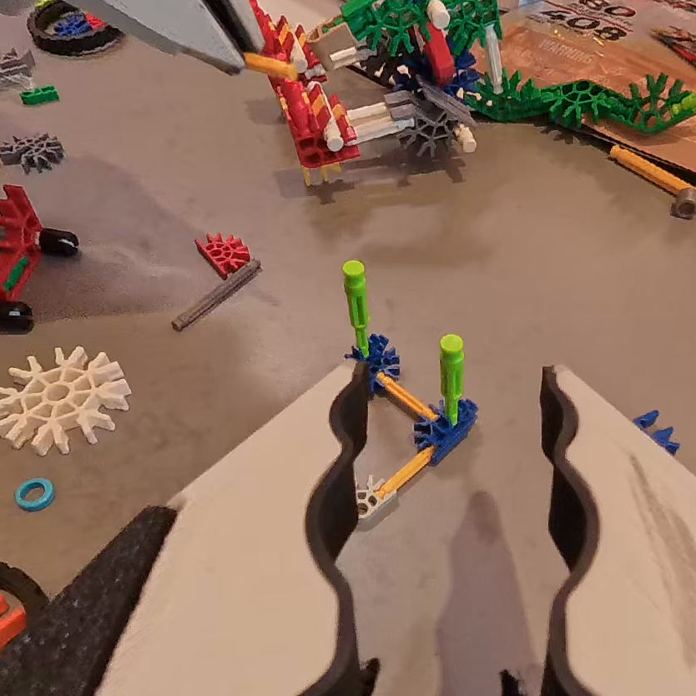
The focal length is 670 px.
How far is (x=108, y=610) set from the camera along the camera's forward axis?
80mm

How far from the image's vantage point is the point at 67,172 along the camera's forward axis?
0.309 meters

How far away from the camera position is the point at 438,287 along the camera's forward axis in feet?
0.837

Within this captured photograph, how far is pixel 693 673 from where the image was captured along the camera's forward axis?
0.062m

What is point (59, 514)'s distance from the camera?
19.9 centimetres

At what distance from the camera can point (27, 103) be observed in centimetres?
34.3

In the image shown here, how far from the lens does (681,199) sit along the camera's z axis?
0.898ft

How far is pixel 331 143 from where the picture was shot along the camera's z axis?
0.269m

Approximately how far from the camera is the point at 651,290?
0.817 ft
